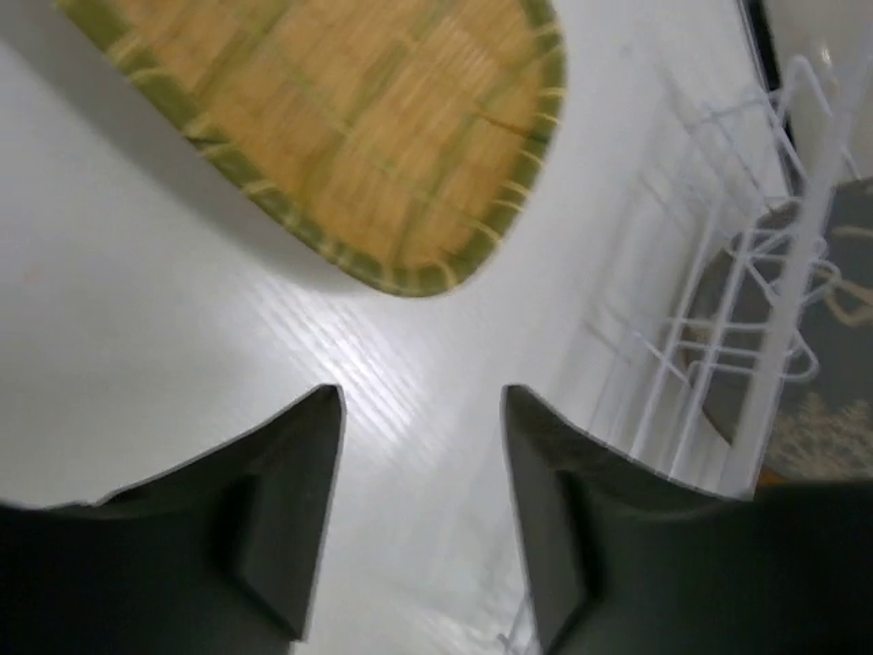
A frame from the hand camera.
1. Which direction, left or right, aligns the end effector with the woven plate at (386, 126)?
Left
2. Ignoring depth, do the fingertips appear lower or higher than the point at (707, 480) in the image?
Higher
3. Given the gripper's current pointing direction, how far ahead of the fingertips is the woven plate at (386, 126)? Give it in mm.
131 mm
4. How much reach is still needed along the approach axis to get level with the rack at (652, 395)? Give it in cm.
11.9 cm
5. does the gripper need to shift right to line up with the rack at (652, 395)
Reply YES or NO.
YES
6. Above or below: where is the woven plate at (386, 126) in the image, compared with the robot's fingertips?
Above
